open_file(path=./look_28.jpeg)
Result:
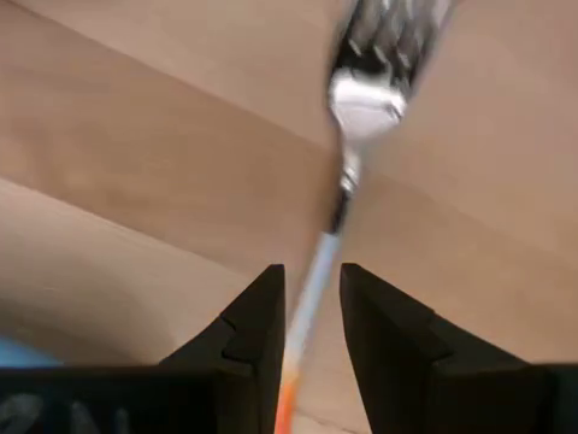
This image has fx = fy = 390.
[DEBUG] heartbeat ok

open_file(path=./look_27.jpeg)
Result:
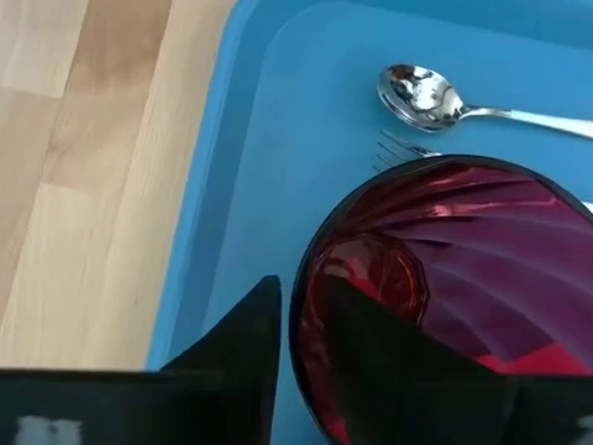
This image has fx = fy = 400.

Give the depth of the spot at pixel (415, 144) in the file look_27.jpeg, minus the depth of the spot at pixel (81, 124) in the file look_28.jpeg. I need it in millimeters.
127

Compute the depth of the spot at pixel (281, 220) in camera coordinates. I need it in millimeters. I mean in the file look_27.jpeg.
222

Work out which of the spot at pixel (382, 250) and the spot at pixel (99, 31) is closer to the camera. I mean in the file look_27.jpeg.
spot at pixel (382, 250)

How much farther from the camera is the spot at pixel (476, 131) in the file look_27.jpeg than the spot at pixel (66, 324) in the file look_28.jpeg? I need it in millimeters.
113

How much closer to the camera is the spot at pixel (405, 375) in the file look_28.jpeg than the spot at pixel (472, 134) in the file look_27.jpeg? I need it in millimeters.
172

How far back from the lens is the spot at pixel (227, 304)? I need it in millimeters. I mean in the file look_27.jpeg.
216

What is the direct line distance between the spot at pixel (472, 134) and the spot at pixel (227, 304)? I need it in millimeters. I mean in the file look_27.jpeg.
170

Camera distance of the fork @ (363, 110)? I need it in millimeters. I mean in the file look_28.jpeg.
110

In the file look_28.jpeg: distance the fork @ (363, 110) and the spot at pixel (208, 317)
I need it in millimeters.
82

